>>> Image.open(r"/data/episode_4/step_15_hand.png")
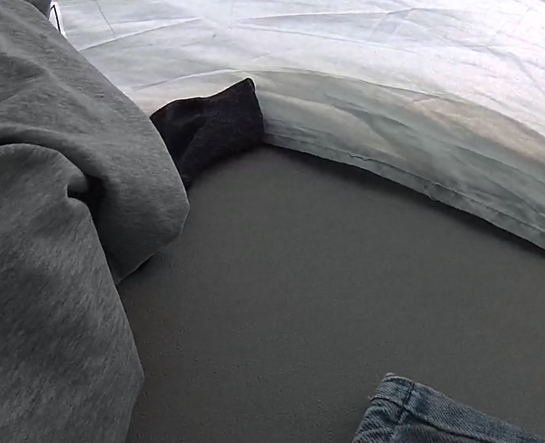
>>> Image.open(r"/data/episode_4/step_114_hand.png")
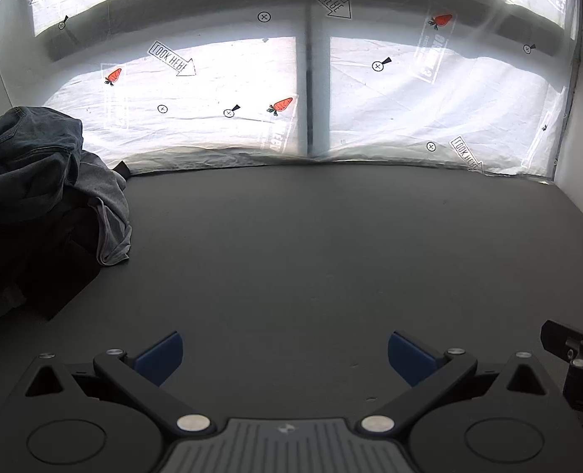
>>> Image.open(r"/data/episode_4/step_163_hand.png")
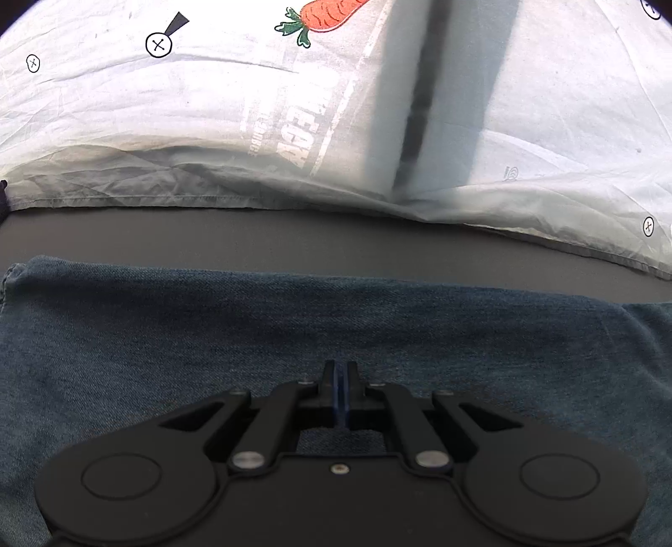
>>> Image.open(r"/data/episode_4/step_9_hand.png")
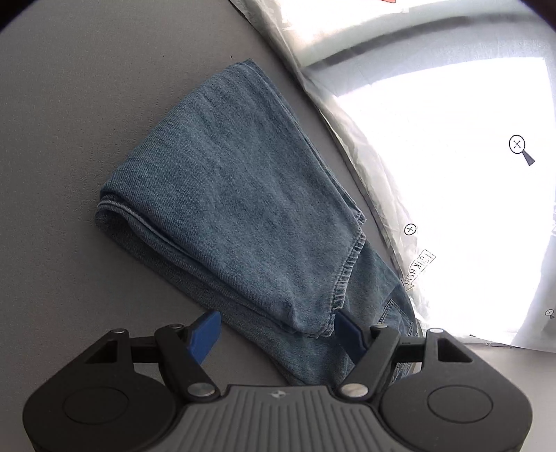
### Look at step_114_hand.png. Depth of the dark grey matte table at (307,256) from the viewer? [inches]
22.7

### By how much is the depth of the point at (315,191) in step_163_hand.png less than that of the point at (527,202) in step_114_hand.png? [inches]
18.0

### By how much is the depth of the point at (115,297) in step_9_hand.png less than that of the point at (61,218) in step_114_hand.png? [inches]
13.3

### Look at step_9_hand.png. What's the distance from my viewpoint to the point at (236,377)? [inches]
9.9

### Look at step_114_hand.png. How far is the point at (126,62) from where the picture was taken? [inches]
26.4

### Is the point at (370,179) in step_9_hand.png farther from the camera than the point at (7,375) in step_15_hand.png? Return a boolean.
True

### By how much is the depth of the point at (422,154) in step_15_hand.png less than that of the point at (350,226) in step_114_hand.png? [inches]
12.4

